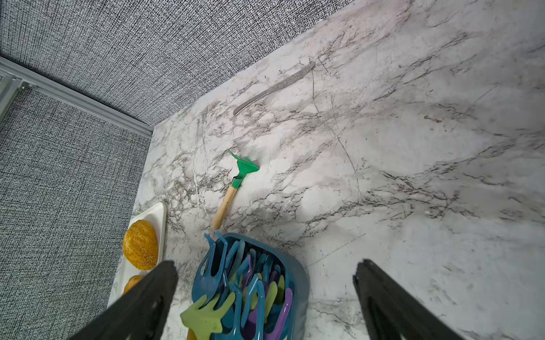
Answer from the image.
> Do we move right or left to line up with the yellow handle at 222,210?
left
> Still short of the yellow handle at 222,210 after the jaws advance 7.5 inches straight ahead?
yes
